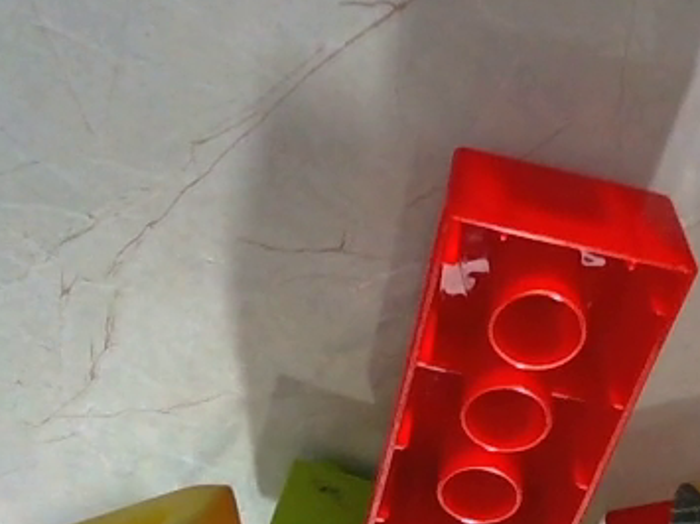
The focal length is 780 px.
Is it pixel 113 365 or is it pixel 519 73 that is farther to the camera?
pixel 113 365

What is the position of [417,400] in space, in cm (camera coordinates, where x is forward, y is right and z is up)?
(11.8, 1.0, -2.1)

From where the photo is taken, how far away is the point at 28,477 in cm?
16.7

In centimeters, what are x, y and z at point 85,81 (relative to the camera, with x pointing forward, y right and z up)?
(11.7, -3.8, 2.6)

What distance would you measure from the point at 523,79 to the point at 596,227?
0.03 metres

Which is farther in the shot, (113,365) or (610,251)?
(113,365)

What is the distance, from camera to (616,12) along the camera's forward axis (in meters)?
0.10

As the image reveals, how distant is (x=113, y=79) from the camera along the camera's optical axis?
4.58 inches

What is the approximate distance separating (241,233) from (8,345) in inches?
2.09

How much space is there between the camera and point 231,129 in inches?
4.60

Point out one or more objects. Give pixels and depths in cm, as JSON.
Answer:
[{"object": "red brick", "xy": [523, 369], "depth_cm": 10.3}, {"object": "counter", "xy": [60, 56], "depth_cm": 11.6}]

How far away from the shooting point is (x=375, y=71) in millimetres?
108

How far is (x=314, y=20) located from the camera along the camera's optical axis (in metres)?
0.11

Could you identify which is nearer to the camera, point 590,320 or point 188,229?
point 590,320

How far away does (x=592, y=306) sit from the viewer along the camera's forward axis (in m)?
0.10

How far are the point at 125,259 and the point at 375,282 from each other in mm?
42

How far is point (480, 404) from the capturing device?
0.11 metres

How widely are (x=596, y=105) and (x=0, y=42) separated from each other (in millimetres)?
86
